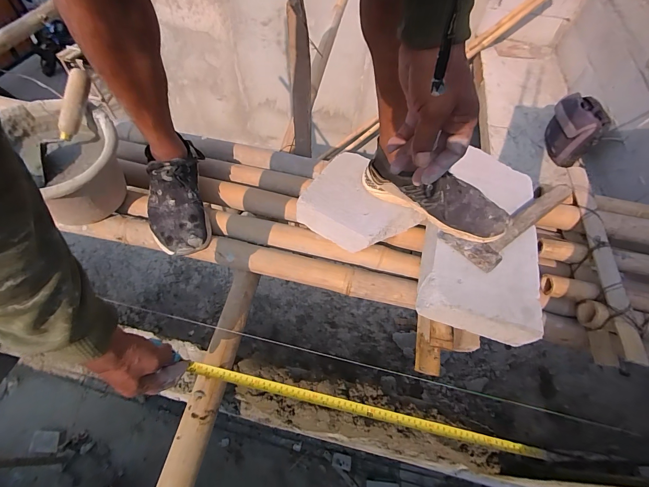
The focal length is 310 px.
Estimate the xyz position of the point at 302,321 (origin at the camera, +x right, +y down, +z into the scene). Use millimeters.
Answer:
(-94, 327, 1300)

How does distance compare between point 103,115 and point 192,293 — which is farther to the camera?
point 192,293

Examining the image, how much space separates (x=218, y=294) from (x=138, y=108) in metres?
0.952

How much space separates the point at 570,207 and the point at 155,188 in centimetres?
89.7

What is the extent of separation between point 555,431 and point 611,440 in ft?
0.566

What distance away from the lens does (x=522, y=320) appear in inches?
20.48

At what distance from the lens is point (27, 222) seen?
248 mm

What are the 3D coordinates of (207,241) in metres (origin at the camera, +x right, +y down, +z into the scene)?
(-0.244, -0.004, 0.645)

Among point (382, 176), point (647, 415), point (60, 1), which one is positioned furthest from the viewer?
point (647, 415)

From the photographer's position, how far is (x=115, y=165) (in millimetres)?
655

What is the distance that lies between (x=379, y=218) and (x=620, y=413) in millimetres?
1372

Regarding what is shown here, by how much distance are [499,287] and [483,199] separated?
0.535 ft

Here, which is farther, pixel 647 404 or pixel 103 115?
pixel 647 404

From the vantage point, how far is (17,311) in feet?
0.889

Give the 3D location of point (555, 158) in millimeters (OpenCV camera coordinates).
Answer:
(1353, -501, 1807)

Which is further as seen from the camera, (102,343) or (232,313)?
(232,313)

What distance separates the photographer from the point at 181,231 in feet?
2.055

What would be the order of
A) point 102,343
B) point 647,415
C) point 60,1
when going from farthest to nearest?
1. point 647,415
2. point 60,1
3. point 102,343

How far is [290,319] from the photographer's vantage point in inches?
51.23

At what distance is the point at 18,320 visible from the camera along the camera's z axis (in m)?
0.277

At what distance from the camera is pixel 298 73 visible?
0.679 metres

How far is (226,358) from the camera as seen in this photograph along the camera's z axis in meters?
0.589

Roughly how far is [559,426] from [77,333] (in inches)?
58.45
